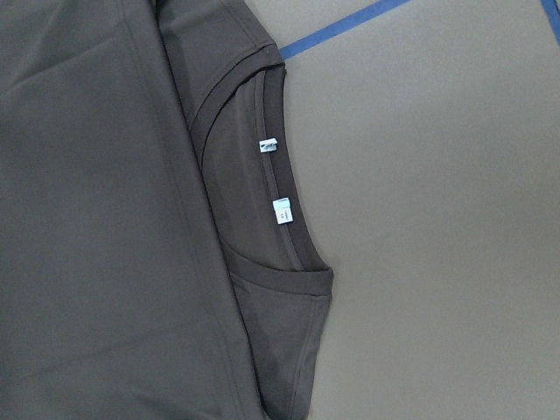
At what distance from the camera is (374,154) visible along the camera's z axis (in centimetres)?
30.3

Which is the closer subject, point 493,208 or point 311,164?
point 493,208

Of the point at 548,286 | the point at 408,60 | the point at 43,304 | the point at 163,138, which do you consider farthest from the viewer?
the point at 43,304

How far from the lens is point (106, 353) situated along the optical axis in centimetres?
36.3

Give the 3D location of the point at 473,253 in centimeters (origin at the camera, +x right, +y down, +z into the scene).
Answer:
(13.5, 3.1, 28.3)

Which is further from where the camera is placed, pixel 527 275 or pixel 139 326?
pixel 139 326

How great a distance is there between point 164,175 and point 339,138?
15.2cm

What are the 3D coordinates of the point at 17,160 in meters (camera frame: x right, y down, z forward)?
(-0.258, -0.047, 0.396)

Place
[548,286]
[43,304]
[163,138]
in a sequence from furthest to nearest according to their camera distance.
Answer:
[43,304], [163,138], [548,286]

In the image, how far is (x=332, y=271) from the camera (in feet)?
1.000

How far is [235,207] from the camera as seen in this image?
330 millimetres

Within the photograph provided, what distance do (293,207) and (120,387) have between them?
0.736ft

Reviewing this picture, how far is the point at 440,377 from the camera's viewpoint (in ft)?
0.943

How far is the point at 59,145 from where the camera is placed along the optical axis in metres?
0.382

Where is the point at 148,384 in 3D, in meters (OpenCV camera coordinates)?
(-0.115, 0.153, 0.351)

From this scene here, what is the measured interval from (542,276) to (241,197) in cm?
22.2

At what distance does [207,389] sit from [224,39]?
289 millimetres

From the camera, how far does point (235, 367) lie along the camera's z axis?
0.326 meters

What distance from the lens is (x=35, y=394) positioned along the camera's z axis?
1.263 feet

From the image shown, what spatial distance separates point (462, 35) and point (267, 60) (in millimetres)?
144

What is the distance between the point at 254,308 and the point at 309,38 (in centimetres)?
21.9

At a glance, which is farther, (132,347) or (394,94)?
(132,347)

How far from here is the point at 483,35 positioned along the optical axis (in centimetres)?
28.3
